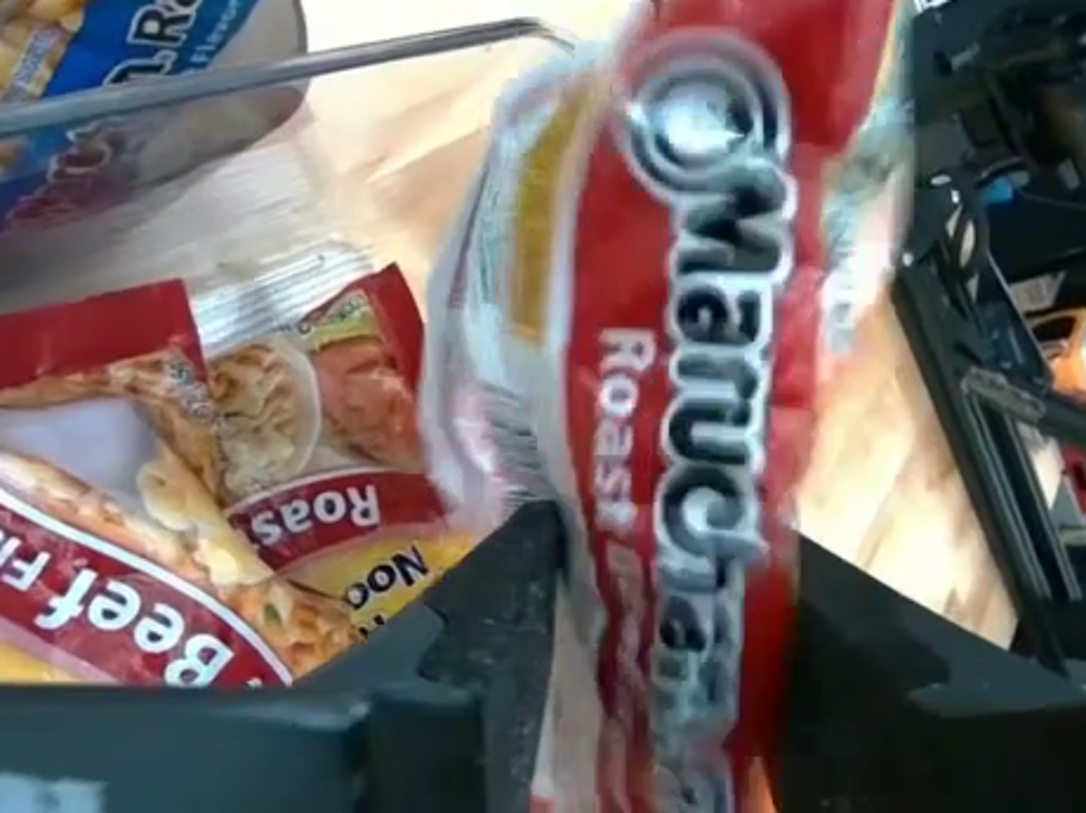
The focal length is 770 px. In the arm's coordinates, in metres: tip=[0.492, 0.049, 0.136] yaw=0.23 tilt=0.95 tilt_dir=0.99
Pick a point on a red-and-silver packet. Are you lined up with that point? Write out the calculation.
Red-and-silver packet: at (710, 366)
Spot straight below the gripper: (346, 550)
Error right in the image ≈ -0.029 m, ignoring height (the point only appears right of the landing spot because of the viewpoint)
Error up in the image ≈ 0.011 m
Image right, in the arm's axes = (cos(yaw), sin(yaw)) = (cos(0.23), sin(0.23)) = (0.974, 0.228)
Image up, in the arm's axes = (-sin(yaw), cos(yaw)) = (-0.228, 0.974)
Move = error right × image right + error up × image up = -0.029 × (0.974, 0.228) + 0.011 × (-0.228, 0.974) = (-0.031, 0.004) m
Target = tip + move = (0.492, 0.049) + (-0.031, 0.004) = (0.461, 0.053) m
Distance to move = √((-0.031)² + 0.004²) = 0.031 m
Lined up (within 0.02 m)? 0.031 ≥ 0.02, so no
